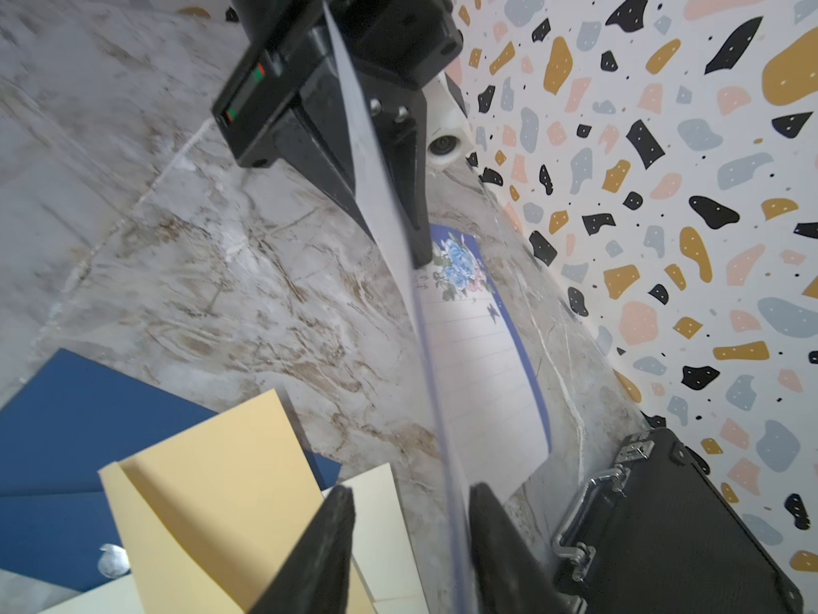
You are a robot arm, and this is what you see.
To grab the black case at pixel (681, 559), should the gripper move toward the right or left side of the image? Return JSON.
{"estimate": "right"}
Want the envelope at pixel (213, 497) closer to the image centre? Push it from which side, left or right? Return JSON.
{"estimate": "left"}
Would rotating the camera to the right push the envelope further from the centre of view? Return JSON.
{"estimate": "yes"}
